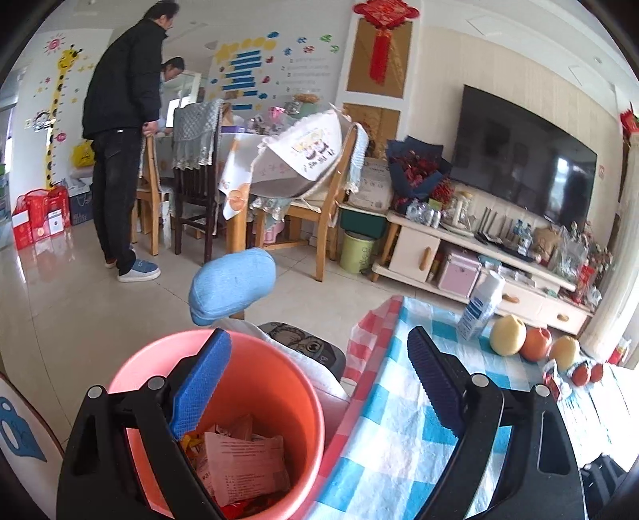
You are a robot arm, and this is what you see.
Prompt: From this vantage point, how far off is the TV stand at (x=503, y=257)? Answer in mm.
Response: It's 1171 mm away.

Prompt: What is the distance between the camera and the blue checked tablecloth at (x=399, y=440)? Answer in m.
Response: The blue checked tablecloth at (x=399, y=440) sits about 0.212 m away.

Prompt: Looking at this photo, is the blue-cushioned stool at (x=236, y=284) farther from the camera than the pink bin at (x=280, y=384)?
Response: yes

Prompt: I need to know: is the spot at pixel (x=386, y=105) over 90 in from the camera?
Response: no

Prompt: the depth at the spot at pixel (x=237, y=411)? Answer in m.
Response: 0.268 m or so.

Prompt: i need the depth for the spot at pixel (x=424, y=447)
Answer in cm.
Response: Estimated at 20.2 cm.

